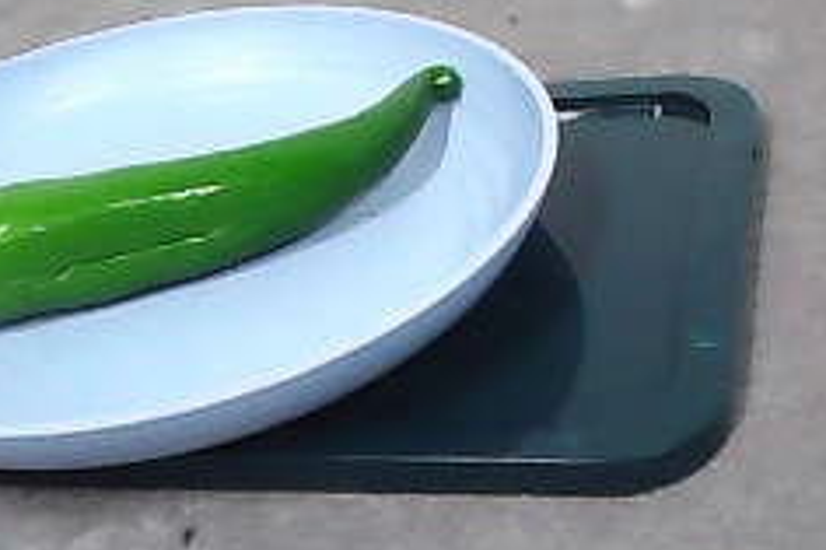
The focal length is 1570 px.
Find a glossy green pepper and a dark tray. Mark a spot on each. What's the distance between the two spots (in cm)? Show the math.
Glossy green pepper: pixel (131, 208), depth ≈ 37.3 cm
Dark tray: pixel (642, 334), depth ≈ 35.1 cm
Gap across the image ≈ 12.2 cm
Depth gap = 37.3 − 35.1 = 2.2 cm
Straight-line distance = √(gap across the image² + depth gap²) = √(12.2² + 2.2²) = 12.4 cm
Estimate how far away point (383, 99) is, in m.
0.41
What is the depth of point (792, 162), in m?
0.40
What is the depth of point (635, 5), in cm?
48.9
